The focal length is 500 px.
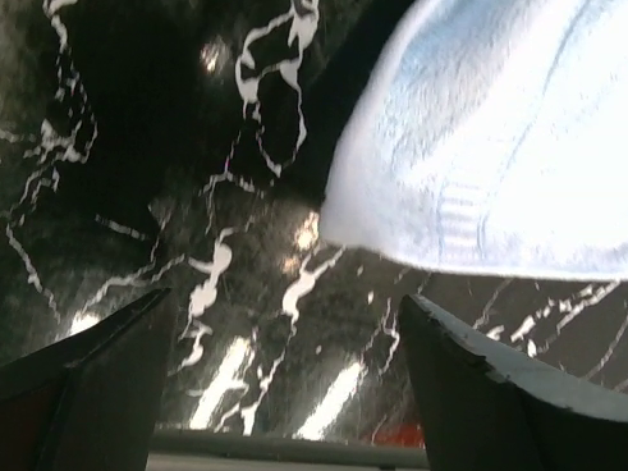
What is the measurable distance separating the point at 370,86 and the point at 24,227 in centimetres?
10.5

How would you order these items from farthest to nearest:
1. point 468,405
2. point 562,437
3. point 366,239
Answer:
point 366,239 → point 468,405 → point 562,437

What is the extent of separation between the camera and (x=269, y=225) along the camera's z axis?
0.160 meters

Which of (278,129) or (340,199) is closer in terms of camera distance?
(278,129)

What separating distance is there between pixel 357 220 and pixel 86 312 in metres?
0.093

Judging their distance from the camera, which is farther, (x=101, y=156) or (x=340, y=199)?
(x=340, y=199)

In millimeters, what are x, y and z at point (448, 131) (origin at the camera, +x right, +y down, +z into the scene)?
(43, -34, 164)

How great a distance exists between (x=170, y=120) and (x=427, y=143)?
82 millimetres

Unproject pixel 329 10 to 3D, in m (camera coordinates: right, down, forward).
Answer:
(0.004, -0.059, 0.131)

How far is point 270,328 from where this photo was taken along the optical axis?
0.184m

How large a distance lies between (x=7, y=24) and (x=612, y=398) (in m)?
0.138

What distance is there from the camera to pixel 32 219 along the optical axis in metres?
0.132

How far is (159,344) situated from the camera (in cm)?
13.1

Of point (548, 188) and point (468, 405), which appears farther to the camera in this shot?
point (548, 188)

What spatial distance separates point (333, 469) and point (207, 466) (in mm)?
68

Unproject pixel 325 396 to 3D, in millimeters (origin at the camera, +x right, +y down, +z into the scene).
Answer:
(5, 70, 217)

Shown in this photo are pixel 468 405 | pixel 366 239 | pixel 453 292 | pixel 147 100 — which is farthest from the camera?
pixel 453 292

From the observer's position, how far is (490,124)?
6.64 inches

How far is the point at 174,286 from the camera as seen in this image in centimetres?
16.0

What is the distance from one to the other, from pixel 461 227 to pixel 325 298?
0.185 ft

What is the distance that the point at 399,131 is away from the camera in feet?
0.518

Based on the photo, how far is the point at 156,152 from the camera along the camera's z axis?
13.5 centimetres

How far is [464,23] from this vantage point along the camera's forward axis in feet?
0.477
